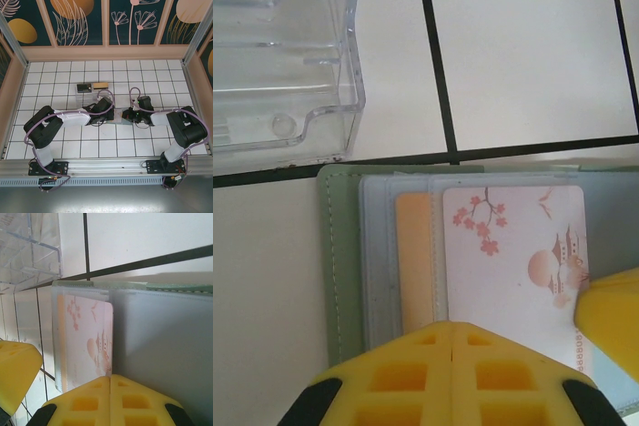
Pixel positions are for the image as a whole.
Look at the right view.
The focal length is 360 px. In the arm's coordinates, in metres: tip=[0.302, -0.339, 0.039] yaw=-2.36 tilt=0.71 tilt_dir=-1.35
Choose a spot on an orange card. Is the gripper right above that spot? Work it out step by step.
Orange card: pixel (413, 263)
Where the gripper would land: (427, 327)
Gap right in the image ≈ -0.005 m
Gap up in the image ≈ 0.019 m
Image right, in the arm's axes = (cos(yaw), sin(yaw)) = (cos(-2.36), sin(-2.36)) = (-0.710, -0.704)
Image up, in the arm's axes = (-sin(yaw), cos(yaw)) = (0.704, -0.710)
Move = gap right * image right + gap up * image up = -0.005 * (-0.710, -0.704) + 0.019 * (0.704, -0.710) = (0.017, -0.010) m
Target = tip + move = (0.302, -0.339) + (0.017, -0.010) = (0.319, -0.349) m
Distance to move = sqrt(0.017^2 + (-0.010)^2) = 0.01972 m
Lined up (within 0.02 m)? 0.01972 < 0.02, so yes
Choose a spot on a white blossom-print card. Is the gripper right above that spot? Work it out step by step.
White blossom-print card: pixel (513, 253)
Where the gripper would land: (427, 327)
Gap right in the image ≈ 0.030 m
Gap up in the image ≈ 0.023 m
Image right, in the arm's axes = (cos(yaw), sin(yaw)) = (cos(-2.36), sin(-2.36)) = (-0.710, -0.704)
Image up, in the arm's axes = (-sin(yaw), cos(yaw)) = (0.704, -0.710)
Move = gap right * image right + gap up * image up = 0.030 * (-0.710, -0.704) + 0.023 * (0.704, -0.710) = (-0.005, -0.037) m
Target = tip + move = (0.302, -0.339) + (-0.005, -0.037) = (0.297, -0.376) m
Distance to move = sqrt((-0.005)^2 + (-0.037)^2) = 0.037 m
Lined up (within 0.02 m)? 0.037 >= 0.02, so no
